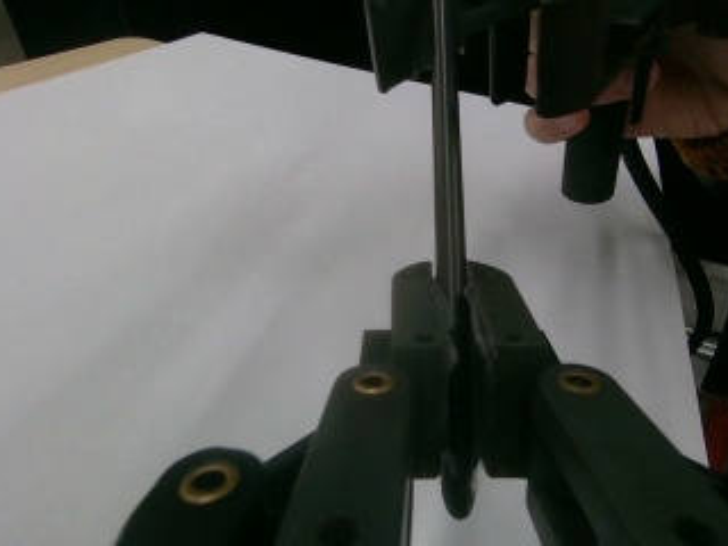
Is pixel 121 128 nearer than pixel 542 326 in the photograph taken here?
No

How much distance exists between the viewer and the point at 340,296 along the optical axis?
246mm

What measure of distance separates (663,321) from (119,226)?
296 millimetres

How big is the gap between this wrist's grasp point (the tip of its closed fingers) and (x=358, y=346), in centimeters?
11.3

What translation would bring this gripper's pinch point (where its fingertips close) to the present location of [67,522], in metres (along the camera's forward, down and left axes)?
(0.043, 0.068, 0.108)

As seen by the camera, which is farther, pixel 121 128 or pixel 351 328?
pixel 121 128

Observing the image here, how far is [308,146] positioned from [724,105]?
0.861 feet

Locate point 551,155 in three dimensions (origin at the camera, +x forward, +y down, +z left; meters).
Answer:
(0.398, -0.097, -0.156)

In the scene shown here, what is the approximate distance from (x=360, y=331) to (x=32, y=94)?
34.8 cm

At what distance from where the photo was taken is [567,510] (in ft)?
0.212

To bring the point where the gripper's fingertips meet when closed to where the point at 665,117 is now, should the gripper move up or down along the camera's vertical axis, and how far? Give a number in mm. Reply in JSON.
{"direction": "up", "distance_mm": 83}

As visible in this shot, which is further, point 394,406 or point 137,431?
point 137,431

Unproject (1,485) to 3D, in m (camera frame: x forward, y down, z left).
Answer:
(0.164, 0.067, 0.114)

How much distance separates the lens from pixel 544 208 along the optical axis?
33.1 centimetres

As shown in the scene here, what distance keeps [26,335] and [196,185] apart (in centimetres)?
13.6

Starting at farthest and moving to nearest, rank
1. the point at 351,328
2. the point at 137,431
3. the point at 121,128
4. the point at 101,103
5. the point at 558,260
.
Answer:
1. the point at 101,103
2. the point at 121,128
3. the point at 558,260
4. the point at 351,328
5. the point at 137,431

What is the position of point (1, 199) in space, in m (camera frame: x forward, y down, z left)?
(0.286, -0.041, 0.199)

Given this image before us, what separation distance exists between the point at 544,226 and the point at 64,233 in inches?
10.91

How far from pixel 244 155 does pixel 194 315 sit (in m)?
0.160

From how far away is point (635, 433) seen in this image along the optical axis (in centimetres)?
5.8

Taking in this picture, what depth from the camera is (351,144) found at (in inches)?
15.08

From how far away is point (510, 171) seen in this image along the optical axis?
1.213 ft

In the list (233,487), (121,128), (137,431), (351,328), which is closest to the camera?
(233,487)

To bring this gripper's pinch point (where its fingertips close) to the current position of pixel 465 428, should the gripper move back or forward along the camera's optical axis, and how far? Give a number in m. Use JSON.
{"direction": "back", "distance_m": 0.025}

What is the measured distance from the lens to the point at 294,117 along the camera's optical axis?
0.414 metres

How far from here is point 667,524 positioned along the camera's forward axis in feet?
0.150

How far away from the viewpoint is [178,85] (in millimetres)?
445
